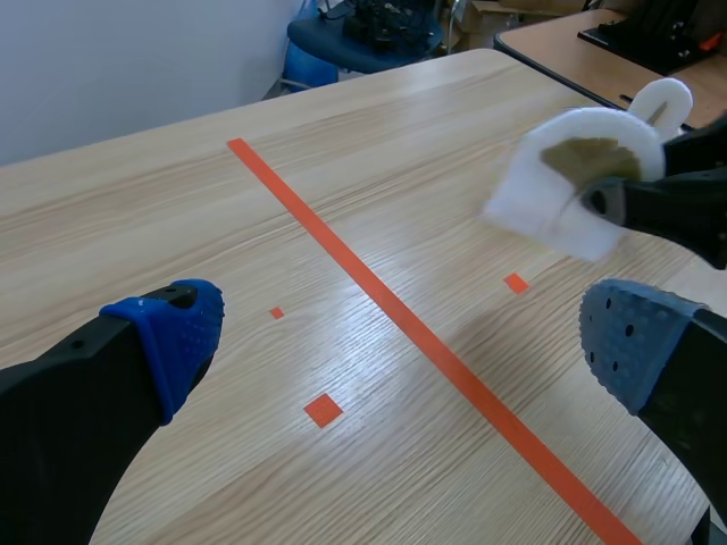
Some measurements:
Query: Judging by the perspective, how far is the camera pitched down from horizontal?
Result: 48°
